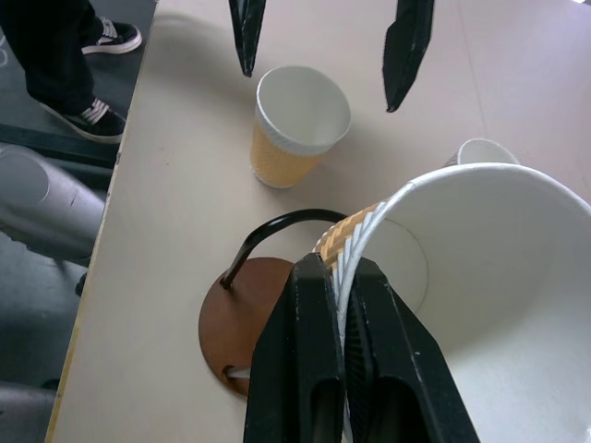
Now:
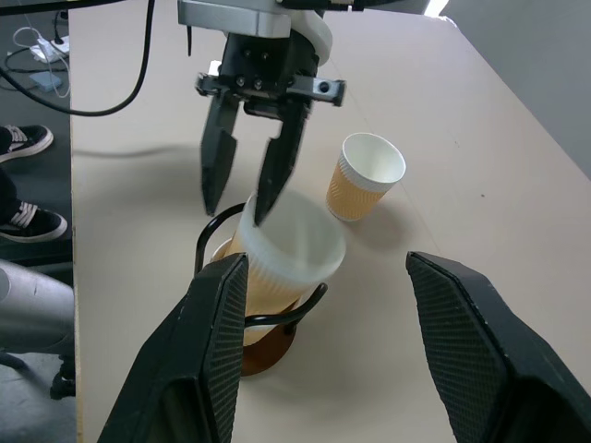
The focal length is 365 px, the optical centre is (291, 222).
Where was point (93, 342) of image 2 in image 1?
[104, 293]
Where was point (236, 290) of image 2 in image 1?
on the gripper
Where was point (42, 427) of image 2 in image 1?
[61, 316]
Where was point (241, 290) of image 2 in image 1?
on the gripper
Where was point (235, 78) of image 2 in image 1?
moved
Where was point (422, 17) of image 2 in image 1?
out of view
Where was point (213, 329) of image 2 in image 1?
on the gripper
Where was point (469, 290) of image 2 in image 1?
on the gripper
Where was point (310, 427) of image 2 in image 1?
out of view
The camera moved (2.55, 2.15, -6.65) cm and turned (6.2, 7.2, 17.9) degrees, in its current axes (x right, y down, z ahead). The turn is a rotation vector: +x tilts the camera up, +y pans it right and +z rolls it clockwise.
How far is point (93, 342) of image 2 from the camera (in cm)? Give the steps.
Same point in image 1: (104, 293)
Lens distortion: small
With the camera's turn undone = (104, 293) rotated by (-6.2, -7.2, -17.9) degrees = (76, 410)
Parallax in y = 410 - 342 = 68 px
Pixels from centre = 410 - 222 = 188 px
Depth = (focal length * move down - pixels from centre * move ahead) / parallax = (365 * 2.15 - 188 * (-6.65)) / 68 = (784.75 - (-1250.2)) / 68 = 2034.95 / 68 = 29.9 cm
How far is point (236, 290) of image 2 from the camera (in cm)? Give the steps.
Same point in image 1: it moves with the camera, so can't triangulate
Depth ~ 8.6 cm
